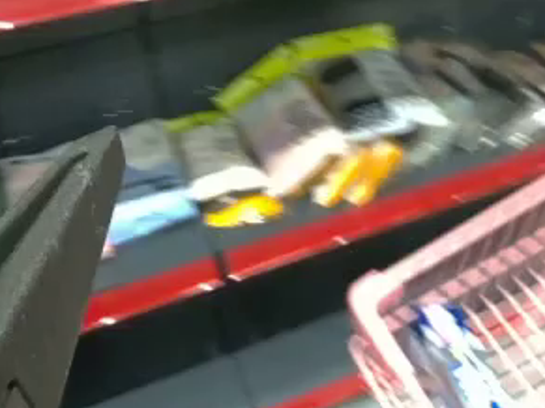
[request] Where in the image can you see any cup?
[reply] no cup in this image
[request] Between the blue-and-white pack at (x=454, y=365) and the surface at (x=218, y=25), which is at greater depth?
[reply] the surface at (x=218, y=25)
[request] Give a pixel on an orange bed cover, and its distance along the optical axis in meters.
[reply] no orange bed cover visible
